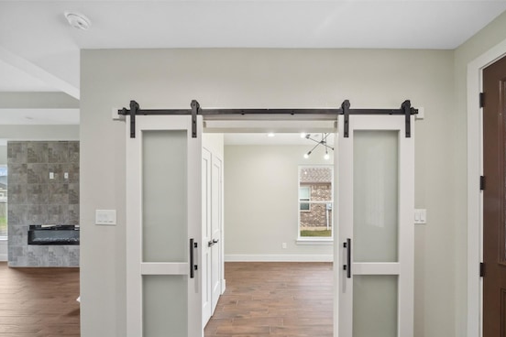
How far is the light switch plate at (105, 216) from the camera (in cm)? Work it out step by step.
Edge pixels: (95, 217), (116, 217)
Real size ≈ 17.5 cm
Size in pixels = 116 - 95 = 21 px
Focal length ≈ 280 px
Depth = focal length · real size / size in pixels = 280 · 17.5 / 21 = 233.3 cm
